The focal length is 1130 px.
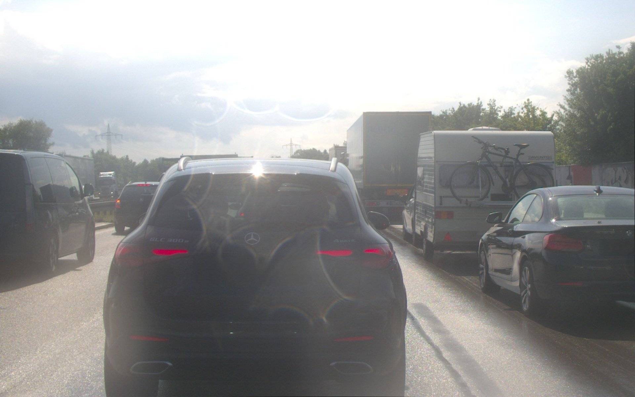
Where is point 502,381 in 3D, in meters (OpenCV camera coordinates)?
(1.41, 1.39, 8.53)

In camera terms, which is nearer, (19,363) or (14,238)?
(19,363)

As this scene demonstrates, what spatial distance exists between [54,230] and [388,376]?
1120 centimetres

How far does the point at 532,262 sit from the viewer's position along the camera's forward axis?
40.6 ft

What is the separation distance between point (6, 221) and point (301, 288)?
11.0m

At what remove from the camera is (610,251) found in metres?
11.4

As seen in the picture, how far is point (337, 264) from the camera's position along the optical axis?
252 inches

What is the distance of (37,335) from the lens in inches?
441

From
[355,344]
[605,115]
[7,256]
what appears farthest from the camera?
[605,115]

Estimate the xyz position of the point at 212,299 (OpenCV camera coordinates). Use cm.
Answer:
(-58, 59, 636)

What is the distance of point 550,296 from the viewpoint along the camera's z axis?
1189cm

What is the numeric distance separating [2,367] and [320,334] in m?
3.76

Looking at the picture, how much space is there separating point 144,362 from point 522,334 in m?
5.69

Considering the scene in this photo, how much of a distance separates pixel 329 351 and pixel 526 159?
45.2 feet

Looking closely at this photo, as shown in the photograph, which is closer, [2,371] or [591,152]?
[2,371]

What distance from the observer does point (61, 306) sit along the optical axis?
525 inches

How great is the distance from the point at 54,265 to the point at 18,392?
29.8 ft

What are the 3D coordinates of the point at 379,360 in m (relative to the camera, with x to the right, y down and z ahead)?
(0.36, 0.92, 6.34)

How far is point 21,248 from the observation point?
16.4m

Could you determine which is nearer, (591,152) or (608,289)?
(608,289)

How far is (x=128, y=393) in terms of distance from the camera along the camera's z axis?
669 centimetres

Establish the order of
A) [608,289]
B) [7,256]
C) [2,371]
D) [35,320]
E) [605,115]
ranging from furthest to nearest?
[605,115] > [7,256] > [35,320] > [608,289] > [2,371]

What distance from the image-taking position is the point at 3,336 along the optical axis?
10985mm
